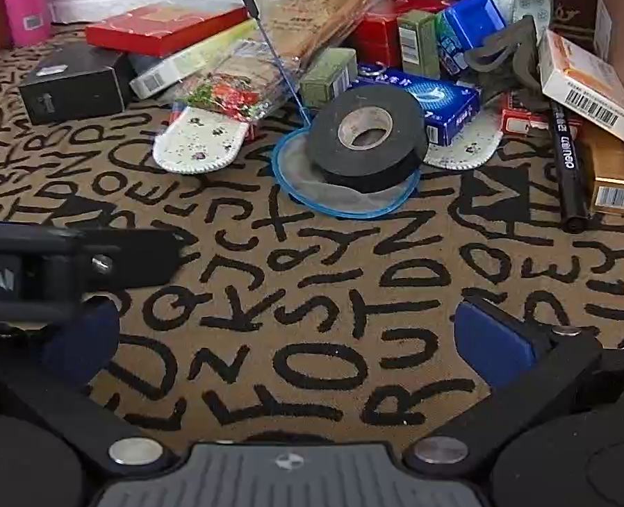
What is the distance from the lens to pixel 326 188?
0.312 m

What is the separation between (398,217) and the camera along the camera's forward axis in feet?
0.955

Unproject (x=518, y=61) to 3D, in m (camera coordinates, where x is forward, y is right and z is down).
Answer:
(0.313, 0.141, -0.125)

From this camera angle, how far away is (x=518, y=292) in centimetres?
23.9

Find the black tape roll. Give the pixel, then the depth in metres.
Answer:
(367, 137), 0.334 metres

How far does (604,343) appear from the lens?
209 millimetres

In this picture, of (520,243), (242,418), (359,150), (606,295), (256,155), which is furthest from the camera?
(256,155)

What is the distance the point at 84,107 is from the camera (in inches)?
15.90

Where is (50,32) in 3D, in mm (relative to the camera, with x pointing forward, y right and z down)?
(632, -381, -311)

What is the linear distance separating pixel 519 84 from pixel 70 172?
335 millimetres

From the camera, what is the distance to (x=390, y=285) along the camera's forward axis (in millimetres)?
255

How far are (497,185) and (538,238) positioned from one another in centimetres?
5.1

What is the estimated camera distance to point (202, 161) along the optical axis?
307mm

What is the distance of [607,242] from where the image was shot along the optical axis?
0.254 meters

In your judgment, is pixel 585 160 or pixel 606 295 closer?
pixel 606 295

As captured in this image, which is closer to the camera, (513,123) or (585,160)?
(585,160)

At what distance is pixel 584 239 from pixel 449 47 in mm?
196

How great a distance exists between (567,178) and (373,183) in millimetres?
116
